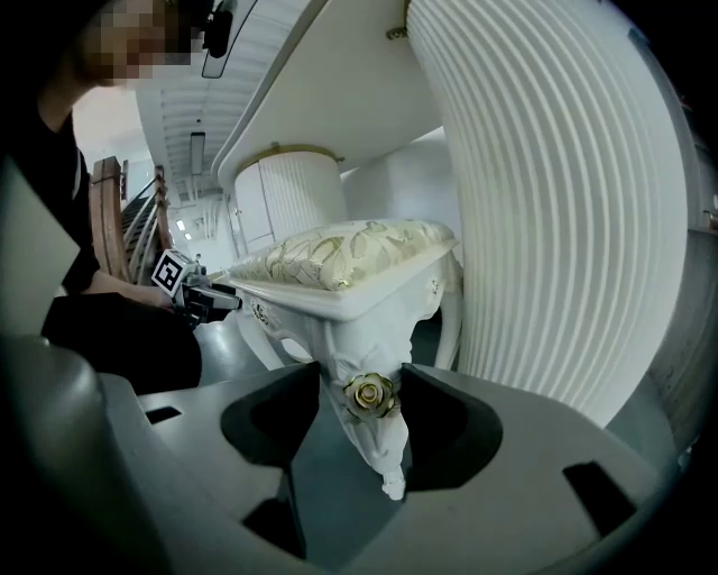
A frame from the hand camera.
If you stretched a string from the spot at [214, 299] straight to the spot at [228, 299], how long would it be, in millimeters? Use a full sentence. Measured in 3D, the distance from the spot at [214, 299] to the spot at [228, 299] is 24 millimeters.
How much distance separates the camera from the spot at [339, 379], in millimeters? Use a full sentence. The spot at [339, 379] is at a depth of 86 millimeters.
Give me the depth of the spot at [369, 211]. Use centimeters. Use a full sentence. Along the camera's viewing axis, the spot at [369, 211] is 68.0 centimeters out.
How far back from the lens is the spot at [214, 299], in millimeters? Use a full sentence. From the lens, the spot at [214, 299] is about 239 millimeters away.
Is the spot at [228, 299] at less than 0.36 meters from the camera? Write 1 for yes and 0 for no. 1
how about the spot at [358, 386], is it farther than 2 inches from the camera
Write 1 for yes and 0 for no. 1
